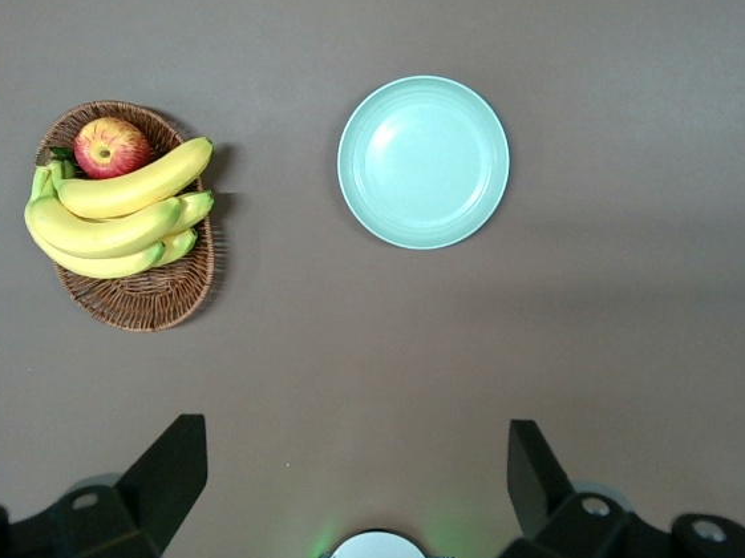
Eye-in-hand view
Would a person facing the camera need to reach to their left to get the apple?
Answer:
No
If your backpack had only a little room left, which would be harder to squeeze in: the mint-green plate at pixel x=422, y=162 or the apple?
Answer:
The mint-green plate
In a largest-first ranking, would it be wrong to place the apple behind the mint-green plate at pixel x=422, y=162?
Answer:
No
